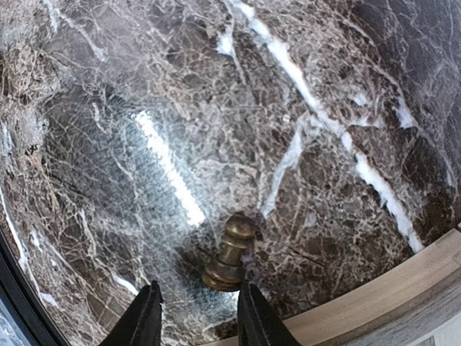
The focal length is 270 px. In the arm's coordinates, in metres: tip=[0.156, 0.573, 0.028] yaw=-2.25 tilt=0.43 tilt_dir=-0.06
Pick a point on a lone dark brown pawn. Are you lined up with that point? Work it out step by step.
Lone dark brown pawn: pixel (230, 263)
Where the gripper would land: (204, 287)
Gap right in the image ≈ 0.010 m
Gap up in the image ≈ 0.012 m
Image right, in the arm's axes = (cos(yaw), sin(yaw)) = (cos(-2.25), sin(-2.25)) = (-0.628, -0.778)
Image up, in the arm's axes = (-sin(yaw), cos(yaw)) = (0.778, -0.628)
Move = gap right × image right + gap up × image up = 0.010 × (-0.628, -0.778) + 0.012 × (0.778, -0.628) = (0.003, -0.015) m
Target = tip + move = (0.156, 0.573) + (0.003, -0.015) = (0.159, 0.558) m
Length of the move = √(0.003² + (-0.015)²) = 0.015 m
Lined up (within 0.02 m)? 0.015 < 0.02, so yes
